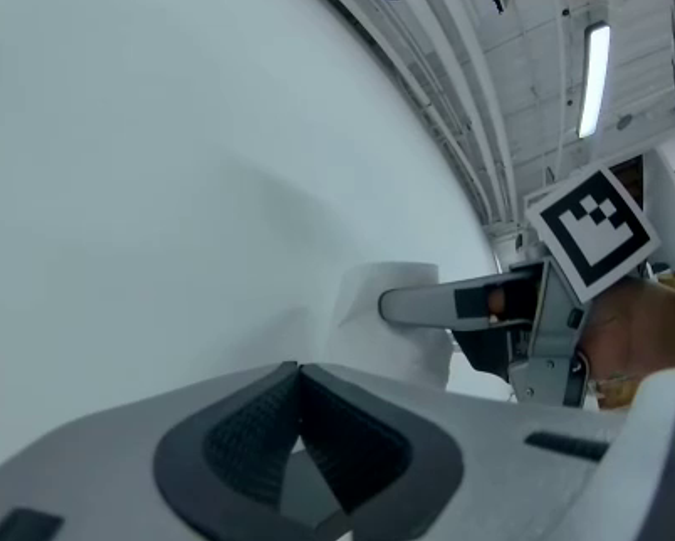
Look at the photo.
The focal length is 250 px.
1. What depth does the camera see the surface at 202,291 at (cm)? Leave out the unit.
18.6
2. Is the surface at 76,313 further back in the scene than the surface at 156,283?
Nope.
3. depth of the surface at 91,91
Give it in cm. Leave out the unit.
12.0
